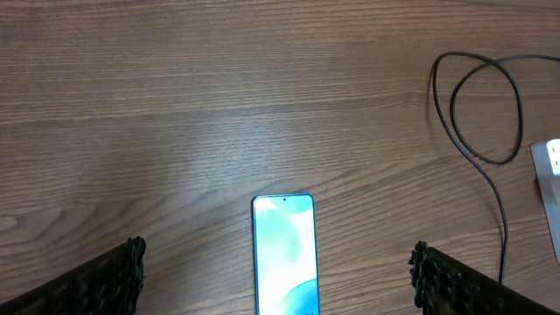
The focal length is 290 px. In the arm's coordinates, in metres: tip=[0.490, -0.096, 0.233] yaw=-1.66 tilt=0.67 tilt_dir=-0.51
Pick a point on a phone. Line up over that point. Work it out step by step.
Phone: at (286, 280)
Where the gripper would land: (213, 216)
Offset right in the image: about 0.084 m
Offset up in the image: about -0.073 m
Image right, in the arm's axes = (cos(yaw), sin(yaw)) = (cos(-1.66), sin(-1.66)) = (-0.089, -0.996)
Image up, in the arm's axes = (-sin(yaw), cos(yaw)) = (0.996, -0.089)
Move = offset right * image right + offset up * image up = 0.084 * (-0.089, -0.996) + (-0.073) * (0.996, -0.089) = (-0.080, -0.077) m
New position = tip + move = (0.490, -0.096) + (-0.080, -0.077) = (0.410, -0.173) m
Distance to move = sqrt((-0.080)^2 + (-0.077)^2) = 0.111 m
Already lined up (within 0.02 m)? 0.111 >= 0.02, so no
